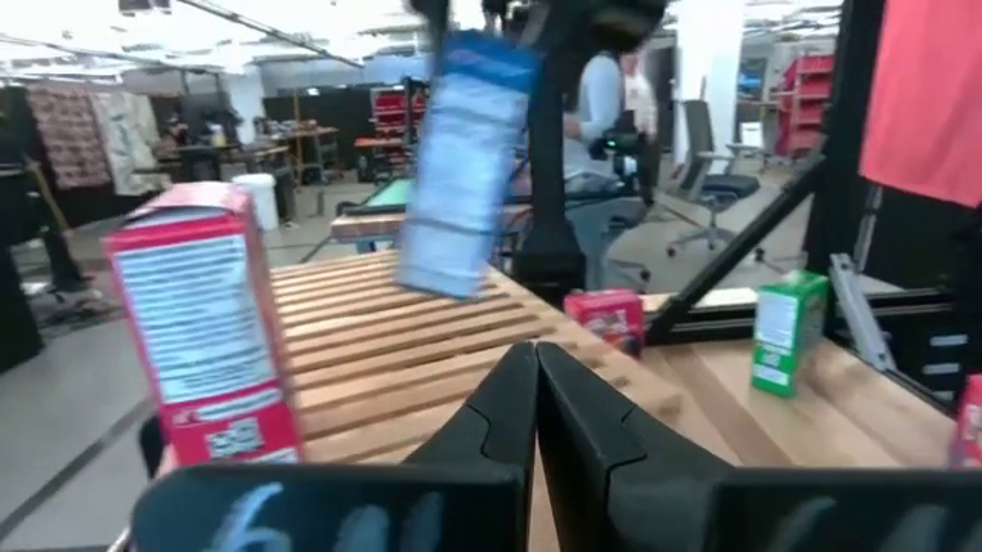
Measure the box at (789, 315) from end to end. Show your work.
Physical size ≈ 13.2 cm
Opposite edges: (781, 394), (795, 272)
Apparent size = √((795 − 781)² + (394 − 272)²) = 123 px
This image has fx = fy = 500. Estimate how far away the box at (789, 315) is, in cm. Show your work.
Depth = focal length × physical size / apparent size = 500 × 13.2 / 123 = 53.7 cm
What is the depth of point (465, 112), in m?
0.146
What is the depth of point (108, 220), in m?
4.820
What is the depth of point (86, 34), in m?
4.421
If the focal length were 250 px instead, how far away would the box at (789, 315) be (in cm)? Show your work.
Depth = focal length × physical size / apparent size = 250 × 13.2 / 123 = 26.8 cm
